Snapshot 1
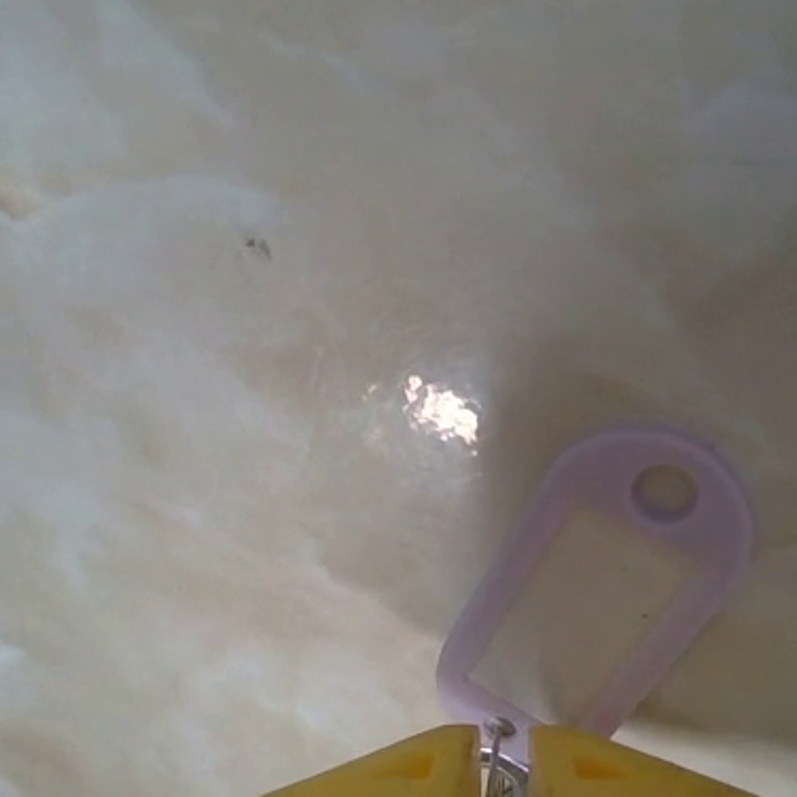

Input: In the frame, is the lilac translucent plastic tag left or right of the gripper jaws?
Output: right
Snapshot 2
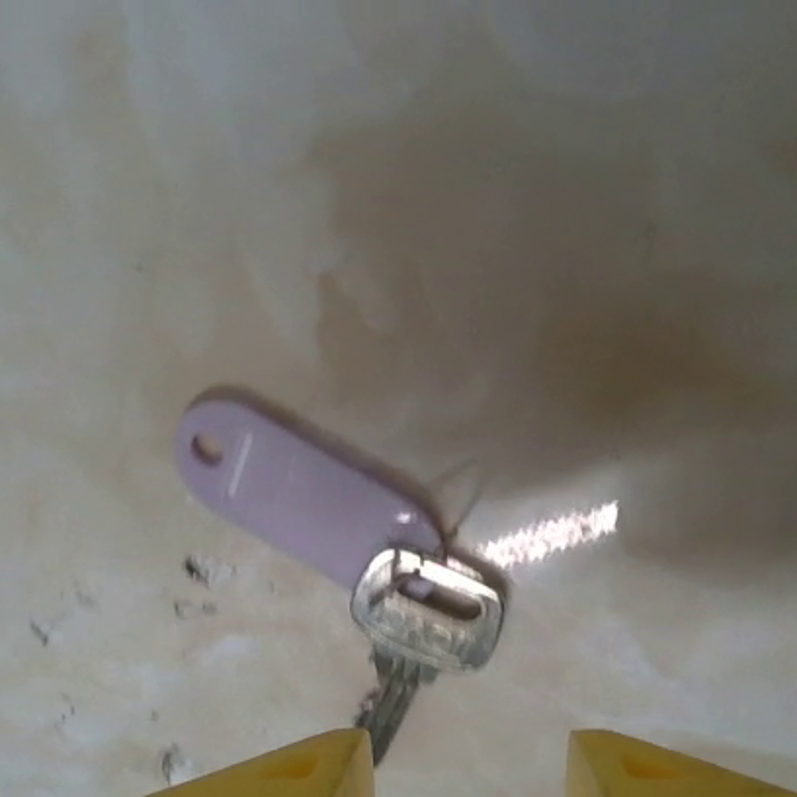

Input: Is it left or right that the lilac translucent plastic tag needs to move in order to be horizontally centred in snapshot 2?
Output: right
